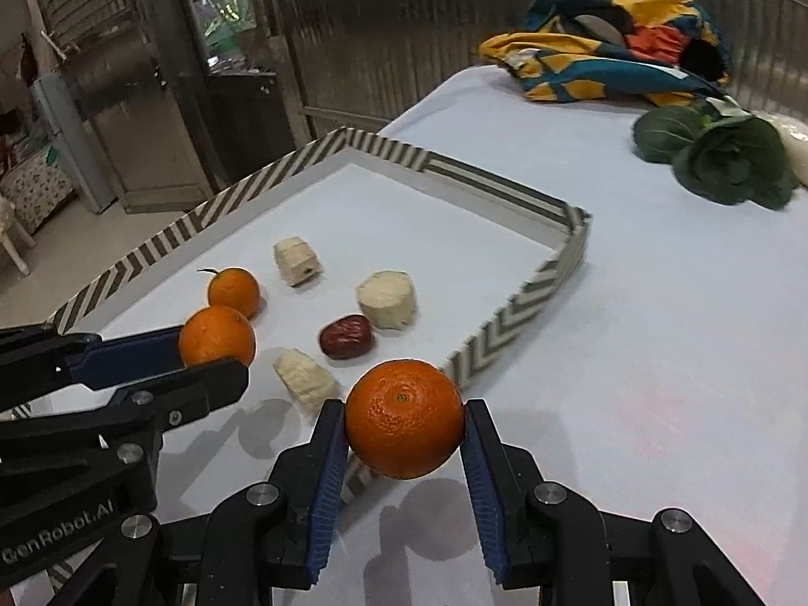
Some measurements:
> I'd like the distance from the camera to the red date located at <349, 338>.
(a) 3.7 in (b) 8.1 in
(b)
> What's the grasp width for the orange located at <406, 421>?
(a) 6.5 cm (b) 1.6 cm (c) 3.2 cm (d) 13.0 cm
(c)
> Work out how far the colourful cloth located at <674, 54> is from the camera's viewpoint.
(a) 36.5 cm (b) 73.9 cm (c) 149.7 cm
(a)
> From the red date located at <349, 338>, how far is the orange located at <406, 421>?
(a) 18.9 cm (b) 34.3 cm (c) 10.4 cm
(c)
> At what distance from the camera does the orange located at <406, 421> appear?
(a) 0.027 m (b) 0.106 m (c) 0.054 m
(b)
